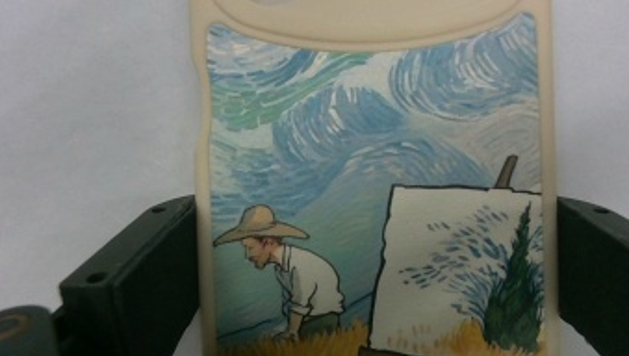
Estimate depth: the phone case at 373,171. [cm] Tell me briefly. It's 7.8 cm away.
For my depth test, please say which of the point at 102,223 and the point at 533,58 is the farther object. Tell me briefly. The point at 102,223 is further away.
If I'm looking through this camera, how far away is the point at 581,332? [cm] Tell me briefly. The point at 581,332 sits about 7.3 cm away.
how far away is the phone case at 373,171 from the point at 533,58
[cm] Tell me briefly. approx 3.9 cm
How far off is the point at 622,228 from whoever took this picture? [cm] Tell me briefly. 6.8 cm.
How long would a straight line from the point at 622,228 to the point at 231,290 be? [cm] Tell me briefly. 7.3 cm
Quick one: depth of the point at 231,290? [cm] Tell me briefly. About 7.9 cm.
